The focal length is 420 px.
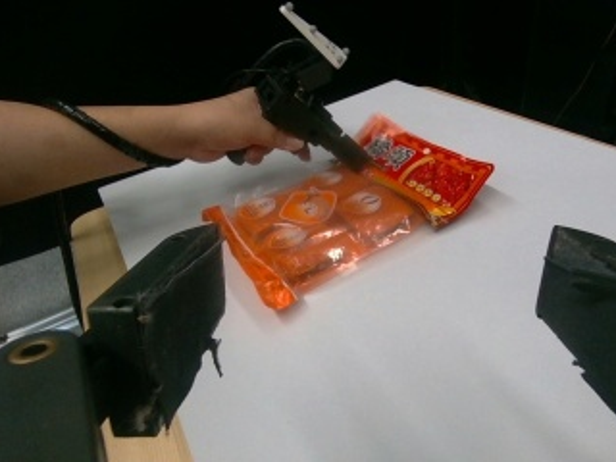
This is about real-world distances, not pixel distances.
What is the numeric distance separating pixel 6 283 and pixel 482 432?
170.2 cm

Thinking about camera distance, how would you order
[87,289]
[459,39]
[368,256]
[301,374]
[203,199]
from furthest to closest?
[459,39], [203,199], [87,289], [368,256], [301,374]

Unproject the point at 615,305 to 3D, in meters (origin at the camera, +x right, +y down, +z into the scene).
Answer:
(0.053, 0.013, 0.068)

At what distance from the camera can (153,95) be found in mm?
1174

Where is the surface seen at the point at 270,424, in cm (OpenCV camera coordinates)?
(-2.3, 12.2, 26.5)

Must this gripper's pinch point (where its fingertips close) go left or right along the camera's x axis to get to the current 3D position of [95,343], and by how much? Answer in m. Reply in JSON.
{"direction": "left", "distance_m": 0.050}

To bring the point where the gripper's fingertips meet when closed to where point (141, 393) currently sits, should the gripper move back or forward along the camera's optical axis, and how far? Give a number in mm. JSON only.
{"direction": "back", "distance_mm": 43}

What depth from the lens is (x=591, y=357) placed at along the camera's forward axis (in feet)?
0.246

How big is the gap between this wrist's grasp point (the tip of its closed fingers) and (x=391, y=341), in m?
0.202

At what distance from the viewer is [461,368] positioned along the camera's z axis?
268 millimetres

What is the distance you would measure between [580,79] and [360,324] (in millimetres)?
1460

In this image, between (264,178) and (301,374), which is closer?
(301,374)

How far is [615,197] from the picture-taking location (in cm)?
37.1

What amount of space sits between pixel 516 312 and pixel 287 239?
203 mm

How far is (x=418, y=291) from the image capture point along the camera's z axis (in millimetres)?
327

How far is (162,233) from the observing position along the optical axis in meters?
0.461

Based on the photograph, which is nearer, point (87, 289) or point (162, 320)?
point (162, 320)

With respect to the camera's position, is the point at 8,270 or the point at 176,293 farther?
the point at 8,270

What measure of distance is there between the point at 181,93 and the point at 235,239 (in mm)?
935

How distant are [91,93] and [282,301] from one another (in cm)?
102.4

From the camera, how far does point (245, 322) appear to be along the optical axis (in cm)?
33.8

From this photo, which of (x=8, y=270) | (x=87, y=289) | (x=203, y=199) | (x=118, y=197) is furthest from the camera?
(x=8, y=270)

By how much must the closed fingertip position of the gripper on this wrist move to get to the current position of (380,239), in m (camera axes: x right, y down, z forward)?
(0.050, 0.002, 0.271)

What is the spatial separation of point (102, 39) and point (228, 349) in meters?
1.028

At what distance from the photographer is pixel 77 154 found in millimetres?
394

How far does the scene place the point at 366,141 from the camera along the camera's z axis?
51.4cm

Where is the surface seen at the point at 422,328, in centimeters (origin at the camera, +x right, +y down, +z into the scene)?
(8.4, 7.1, 29.9)
